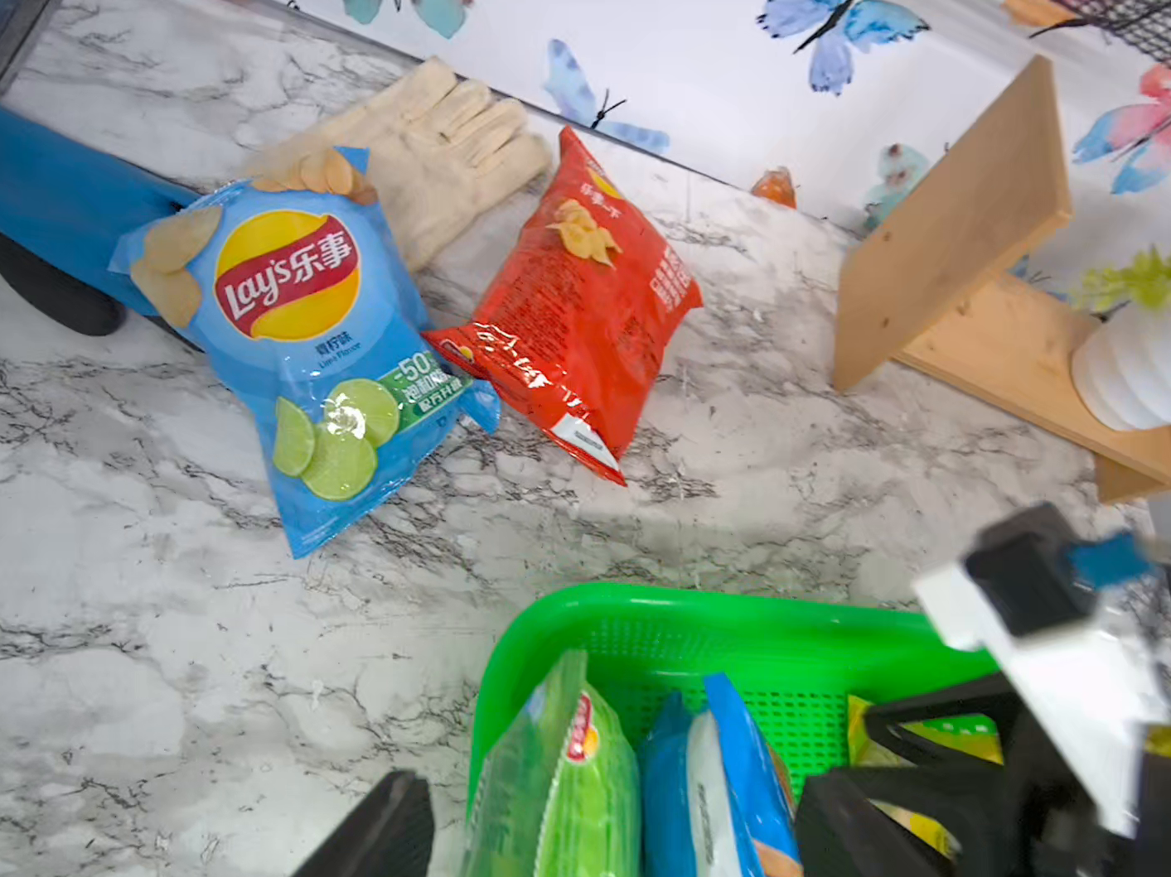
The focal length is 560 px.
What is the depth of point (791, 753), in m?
0.408
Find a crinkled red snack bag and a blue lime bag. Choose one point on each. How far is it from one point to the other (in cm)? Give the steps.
Crinkled red snack bag: pixel (591, 296), depth ≈ 38.3 cm
Blue lime bag: pixel (309, 320), depth ≈ 31.3 cm
Difference in the image plane ≈ 16.0 cm
Depth difference = 38.3 - 31.3 = 7.0 cm
Distance = sqrt(difference in the image plane^2 + depth difference^2) = sqrt(16.0^2 + 7.0^2) = 17.5 cm
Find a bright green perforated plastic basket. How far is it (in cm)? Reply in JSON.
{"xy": [800, 654], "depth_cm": 38.5}
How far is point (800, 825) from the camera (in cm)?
9.4
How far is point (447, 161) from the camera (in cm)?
46.2
